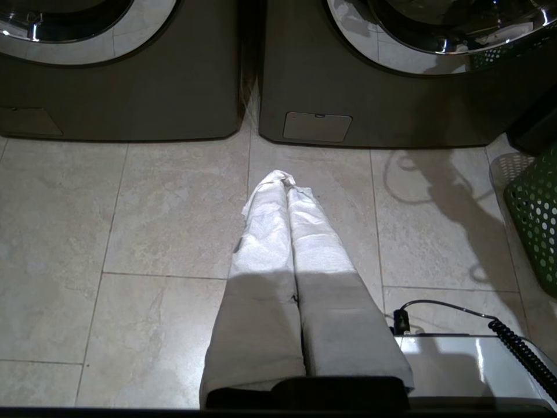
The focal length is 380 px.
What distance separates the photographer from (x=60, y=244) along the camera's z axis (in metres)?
0.909

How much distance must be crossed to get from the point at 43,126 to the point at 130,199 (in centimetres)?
29.8

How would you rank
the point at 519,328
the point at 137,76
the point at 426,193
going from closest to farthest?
the point at 137,76, the point at 519,328, the point at 426,193

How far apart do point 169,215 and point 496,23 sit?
32.15 inches

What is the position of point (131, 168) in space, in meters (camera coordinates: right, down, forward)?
(-0.406, -0.114, 1.011)

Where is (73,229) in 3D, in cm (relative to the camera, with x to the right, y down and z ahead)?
(-52.7, 5.2, 92.8)

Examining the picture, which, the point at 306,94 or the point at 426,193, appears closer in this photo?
the point at 306,94

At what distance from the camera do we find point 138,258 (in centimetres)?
91.3

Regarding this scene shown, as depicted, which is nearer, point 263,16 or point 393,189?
point 263,16

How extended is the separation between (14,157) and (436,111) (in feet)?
3.684

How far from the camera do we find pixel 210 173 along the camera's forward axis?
40.33 inches

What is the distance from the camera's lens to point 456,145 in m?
1.096

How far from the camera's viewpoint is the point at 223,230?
962 mm

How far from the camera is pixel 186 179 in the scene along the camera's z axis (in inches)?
39.78

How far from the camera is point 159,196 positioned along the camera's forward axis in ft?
3.232

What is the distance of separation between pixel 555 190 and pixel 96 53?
101.7 cm

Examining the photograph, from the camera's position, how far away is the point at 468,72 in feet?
2.650

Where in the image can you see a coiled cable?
(529,353)
